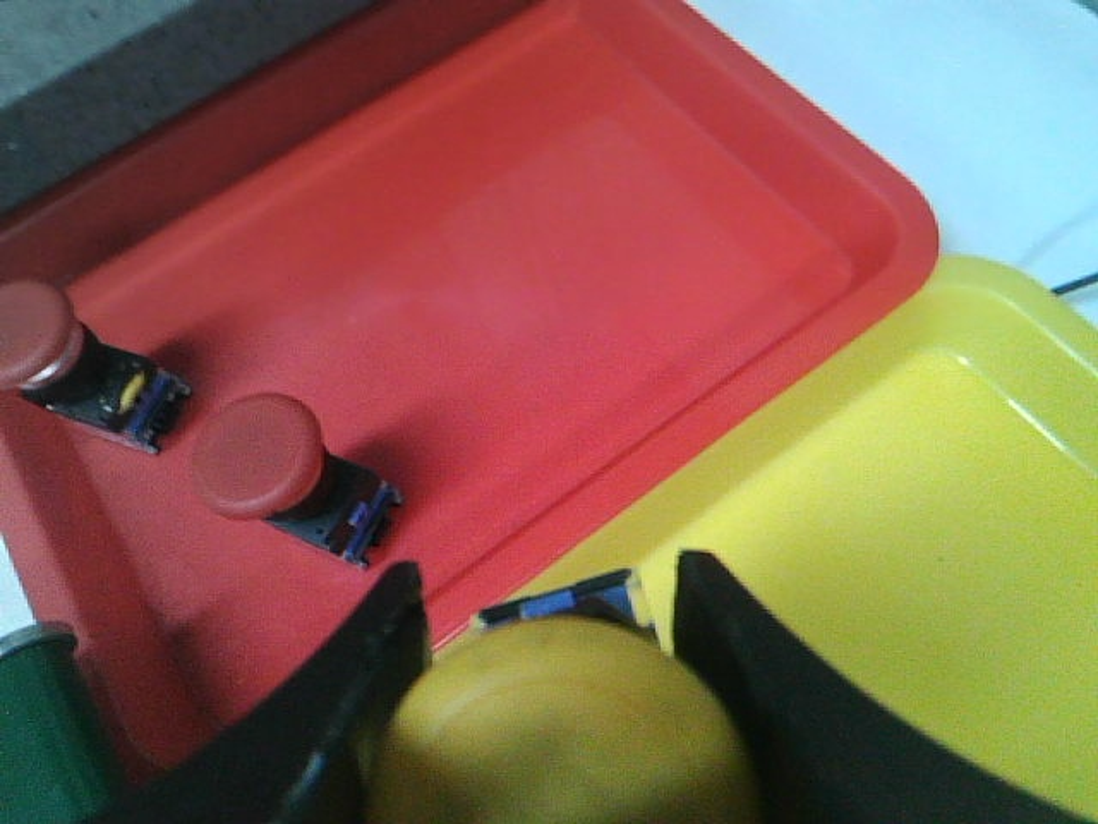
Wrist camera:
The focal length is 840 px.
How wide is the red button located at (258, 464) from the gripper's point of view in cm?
3.8 cm.
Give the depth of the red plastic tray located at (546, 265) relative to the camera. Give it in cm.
34.4 cm.
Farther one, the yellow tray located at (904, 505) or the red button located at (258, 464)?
The yellow tray.
